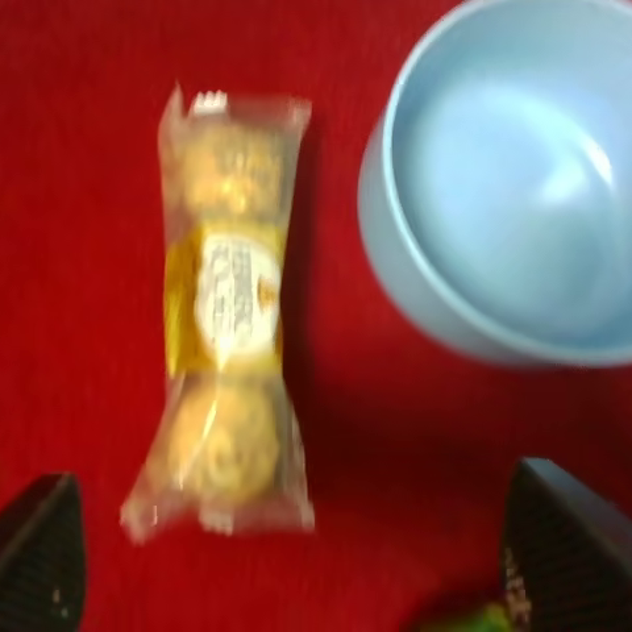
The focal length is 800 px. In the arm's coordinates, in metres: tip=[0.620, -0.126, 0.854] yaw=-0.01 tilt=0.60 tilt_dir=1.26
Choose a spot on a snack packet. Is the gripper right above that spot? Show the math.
Snack packet: pixel (224, 466)
Where the gripper would land: (219, 488)
Offset right in the image ≈ 0.001 m
Offset up in the image ≈ 0.006 m
Image right, in the arm's axes = (cos(yaw), sin(yaw)) = (cos(-0.01), sin(-0.01)) = (1.000, -0.010)
Image up, in the arm's axes = (-sin(yaw), cos(yaw)) = (0.010, 1.000)
Move = offset right * image right + offset up * image up = 0.001 * (1.000, -0.010) + 0.006 * (0.010, 1.000) = (0.001, 0.006) m
Goal = tip + move = (0.620, -0.126) + (0.001, 0.006) = (0.621, -0.120) m
Distance to move = sqrt(0.001^2 + 0.006^2) = 0.006 m
Lined up (within 0.02 m)? 0.006 < 0.02, so yes
